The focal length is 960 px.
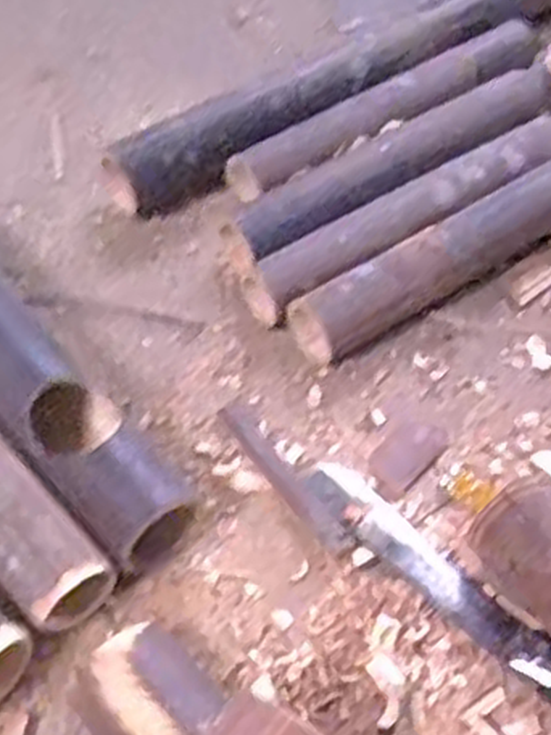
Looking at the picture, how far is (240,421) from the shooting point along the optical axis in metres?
0.792

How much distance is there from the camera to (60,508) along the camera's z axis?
690 mm

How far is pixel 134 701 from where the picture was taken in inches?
24.04

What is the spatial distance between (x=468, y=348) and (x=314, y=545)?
0.248 m

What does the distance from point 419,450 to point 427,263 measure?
17.2cm

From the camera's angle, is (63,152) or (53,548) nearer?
(53,548)

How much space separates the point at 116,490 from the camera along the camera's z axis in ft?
2.268

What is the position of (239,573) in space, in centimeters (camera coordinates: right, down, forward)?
(-2.8, 15.7, 72.6)

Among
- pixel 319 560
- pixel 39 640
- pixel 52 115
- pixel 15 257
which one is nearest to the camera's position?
pixel 39 640

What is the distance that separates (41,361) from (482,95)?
1.742 ft

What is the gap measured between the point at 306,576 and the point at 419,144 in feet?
1.462

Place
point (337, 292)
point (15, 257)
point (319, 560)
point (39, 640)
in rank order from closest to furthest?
point (39, 640)
point (319, 560)
point (337, 292)
point (15, 257)

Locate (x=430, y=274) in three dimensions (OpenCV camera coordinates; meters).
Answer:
(0.139, -0.082, 0.859)

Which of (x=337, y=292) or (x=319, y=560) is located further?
(x=337, y=292)

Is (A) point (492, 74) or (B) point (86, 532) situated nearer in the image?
(B) point (86, 532)

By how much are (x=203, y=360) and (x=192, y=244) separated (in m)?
0.125

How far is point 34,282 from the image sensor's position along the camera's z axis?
0.893 meters

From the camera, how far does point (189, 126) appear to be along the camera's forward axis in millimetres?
905

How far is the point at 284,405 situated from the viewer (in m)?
0.811

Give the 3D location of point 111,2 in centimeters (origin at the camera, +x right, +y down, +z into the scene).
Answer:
(-17.7, -39.7, 110.0)

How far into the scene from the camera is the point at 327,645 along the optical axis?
27.23 inches

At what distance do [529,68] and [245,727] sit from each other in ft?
2.497

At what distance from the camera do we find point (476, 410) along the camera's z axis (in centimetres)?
82.4
